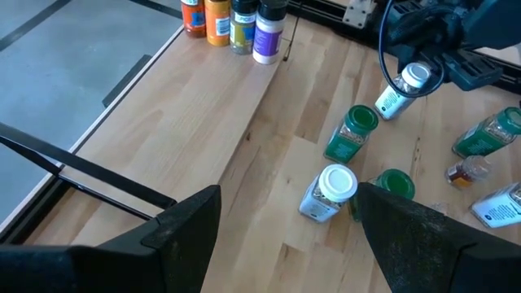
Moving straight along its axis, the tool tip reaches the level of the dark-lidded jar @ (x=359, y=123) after 26 cm.
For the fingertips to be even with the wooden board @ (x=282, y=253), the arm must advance 20 cm.
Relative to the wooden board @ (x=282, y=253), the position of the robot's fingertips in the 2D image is higher.
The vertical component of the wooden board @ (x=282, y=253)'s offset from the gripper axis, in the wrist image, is 21 cm down.
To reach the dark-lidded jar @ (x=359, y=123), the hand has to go right.
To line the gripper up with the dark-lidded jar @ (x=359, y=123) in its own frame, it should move 12 cm right and 4 cm down.
